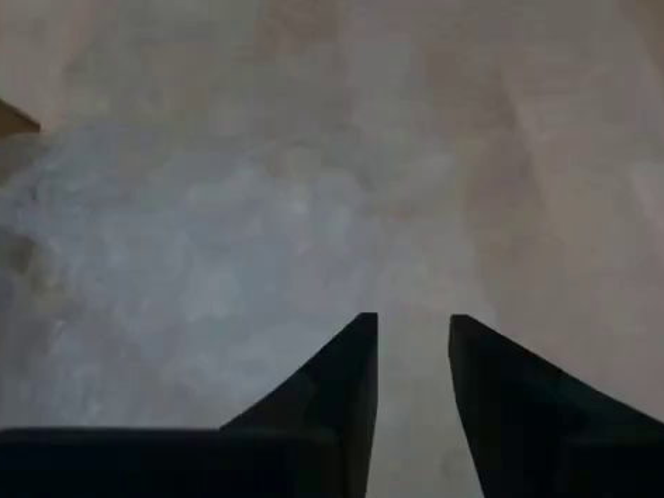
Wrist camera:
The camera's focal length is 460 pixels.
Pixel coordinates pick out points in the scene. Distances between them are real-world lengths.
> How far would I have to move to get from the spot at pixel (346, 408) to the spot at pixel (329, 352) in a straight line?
2 cm
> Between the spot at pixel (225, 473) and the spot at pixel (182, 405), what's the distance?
23 cm
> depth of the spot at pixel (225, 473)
4 cm
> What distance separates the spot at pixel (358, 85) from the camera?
28 cm
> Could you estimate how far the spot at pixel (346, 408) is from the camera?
6 cm
